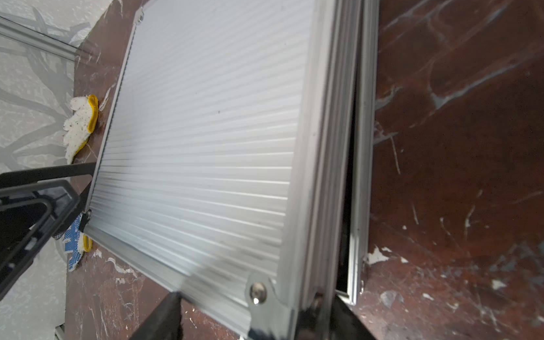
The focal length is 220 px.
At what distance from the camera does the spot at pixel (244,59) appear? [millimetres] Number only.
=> 106
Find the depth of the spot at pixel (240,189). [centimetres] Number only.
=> 9.1
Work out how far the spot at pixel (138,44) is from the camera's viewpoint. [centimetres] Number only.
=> 18.9
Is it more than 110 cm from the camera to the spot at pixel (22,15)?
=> No
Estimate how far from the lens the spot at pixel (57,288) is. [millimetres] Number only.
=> 538
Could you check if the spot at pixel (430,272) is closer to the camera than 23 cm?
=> Yes
